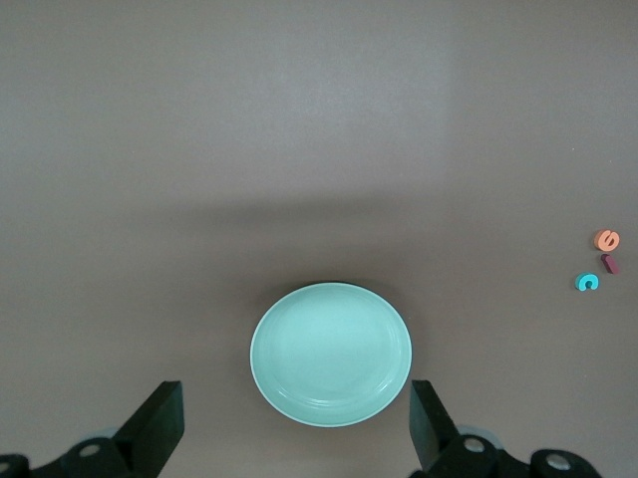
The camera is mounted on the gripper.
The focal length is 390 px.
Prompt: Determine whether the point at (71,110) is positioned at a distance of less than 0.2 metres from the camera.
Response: No

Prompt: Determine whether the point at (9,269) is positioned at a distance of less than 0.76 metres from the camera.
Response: Yes

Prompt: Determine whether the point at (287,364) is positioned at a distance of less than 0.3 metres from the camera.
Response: No

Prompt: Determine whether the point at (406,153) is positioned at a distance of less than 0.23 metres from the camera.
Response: No

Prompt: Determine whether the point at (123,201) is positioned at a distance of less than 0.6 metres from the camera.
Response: Yes

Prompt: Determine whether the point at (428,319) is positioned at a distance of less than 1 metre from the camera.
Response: Yes

